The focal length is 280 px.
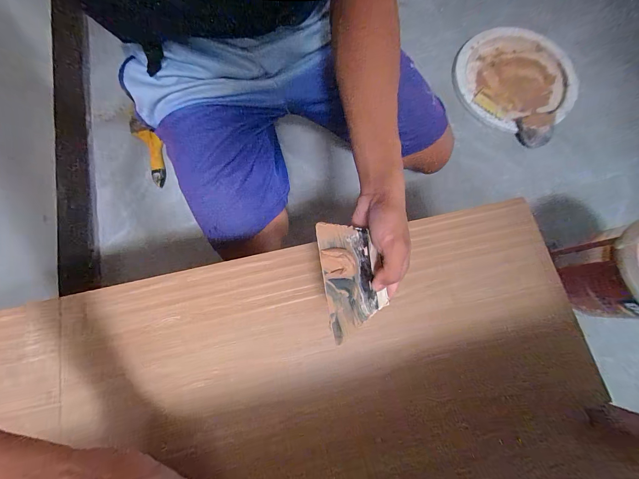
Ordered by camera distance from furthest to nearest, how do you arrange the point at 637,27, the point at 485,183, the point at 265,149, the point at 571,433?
the point at 637,27
the point at 485,183
the point at 265,149
the point at 571,433

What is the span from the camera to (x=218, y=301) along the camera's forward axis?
354mm

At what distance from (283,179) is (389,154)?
10.54 inches

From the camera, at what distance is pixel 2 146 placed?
19.64 inches

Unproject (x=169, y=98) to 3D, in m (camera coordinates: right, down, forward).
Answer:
(-0.226, -0.212, 0.428)

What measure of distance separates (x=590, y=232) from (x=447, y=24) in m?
0.656

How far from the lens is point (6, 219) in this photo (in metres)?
0.474

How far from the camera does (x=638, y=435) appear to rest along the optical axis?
0.916 ft

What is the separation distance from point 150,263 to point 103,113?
39.7 centimetres

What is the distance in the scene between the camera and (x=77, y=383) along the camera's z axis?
0.321 metres

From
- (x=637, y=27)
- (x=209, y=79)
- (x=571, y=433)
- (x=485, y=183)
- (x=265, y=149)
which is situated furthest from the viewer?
(x=637, y=27)

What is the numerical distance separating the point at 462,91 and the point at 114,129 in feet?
2.818

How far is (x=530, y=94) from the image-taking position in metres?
0.717

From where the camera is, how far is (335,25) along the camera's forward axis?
348 mm

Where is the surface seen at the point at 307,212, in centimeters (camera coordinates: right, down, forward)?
(-3.0, -6.5, 69.2)

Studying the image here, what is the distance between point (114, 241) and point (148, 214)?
92 mm

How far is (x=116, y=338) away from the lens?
33.2 centimetres

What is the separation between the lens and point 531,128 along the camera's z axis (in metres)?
0.660

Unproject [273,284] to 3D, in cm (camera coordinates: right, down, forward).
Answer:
(-5.7, 5.7, 35.8)

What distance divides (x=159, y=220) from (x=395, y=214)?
0.580 meters

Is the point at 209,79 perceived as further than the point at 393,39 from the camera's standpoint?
Yes

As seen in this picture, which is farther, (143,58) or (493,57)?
(493,57)

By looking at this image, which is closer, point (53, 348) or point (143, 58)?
point (53, 348)
